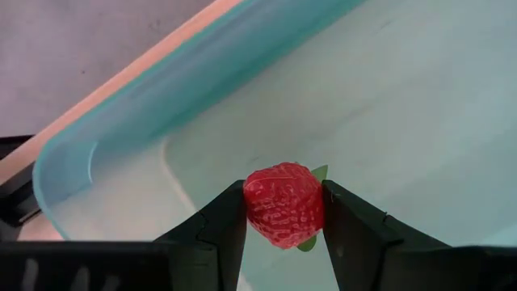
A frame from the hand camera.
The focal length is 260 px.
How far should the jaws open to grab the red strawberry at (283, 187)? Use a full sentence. Measured across, the red strawberry at (283, 187) comes to 2.8 cm.
